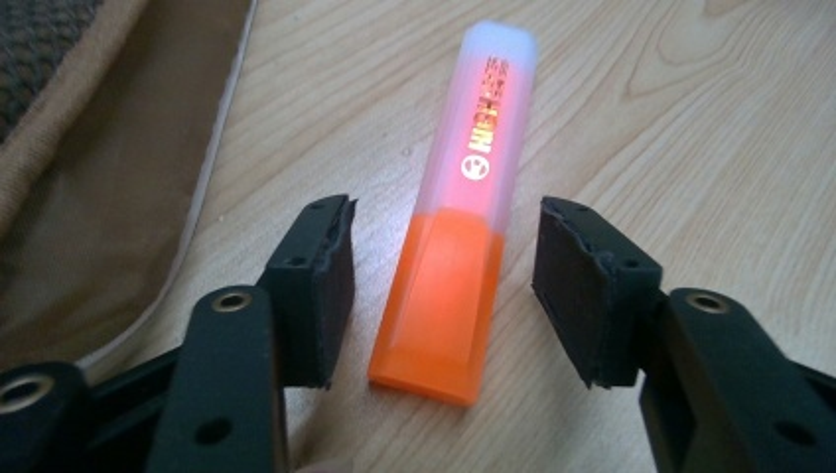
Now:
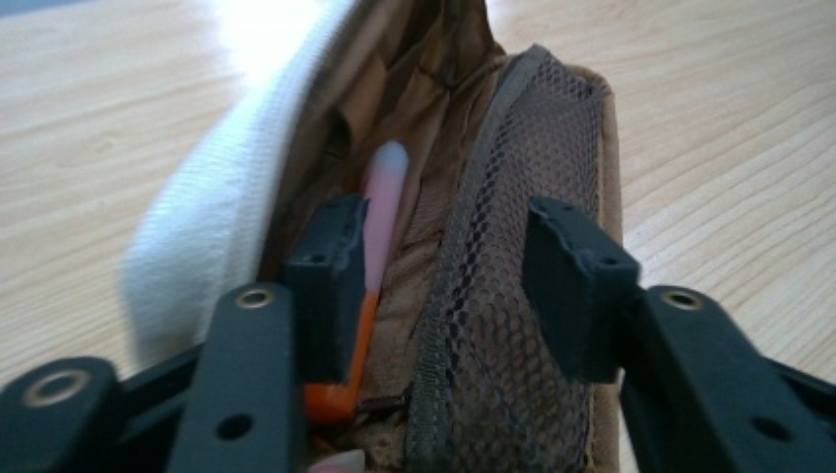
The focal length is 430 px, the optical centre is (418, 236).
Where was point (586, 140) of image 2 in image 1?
out of view
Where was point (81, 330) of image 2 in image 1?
out of view
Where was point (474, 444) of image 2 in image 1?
out of view
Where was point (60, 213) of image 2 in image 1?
out of view
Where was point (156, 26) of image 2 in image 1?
out of view
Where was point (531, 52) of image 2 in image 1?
out of view
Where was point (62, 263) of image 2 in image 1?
out of view
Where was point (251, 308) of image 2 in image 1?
on the gripper
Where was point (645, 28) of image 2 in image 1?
out of view
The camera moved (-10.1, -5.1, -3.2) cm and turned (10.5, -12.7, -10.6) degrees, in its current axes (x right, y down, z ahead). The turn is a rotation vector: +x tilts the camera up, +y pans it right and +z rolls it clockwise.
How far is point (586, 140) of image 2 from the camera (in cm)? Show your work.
Match in image 1: out of view, so can't triangulate
Estimated depth ≈ 18.0 cm
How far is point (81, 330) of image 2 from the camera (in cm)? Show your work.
Match in image 1: out of view, so can't triangulate
Estimated depth ≈ 17.1 cm
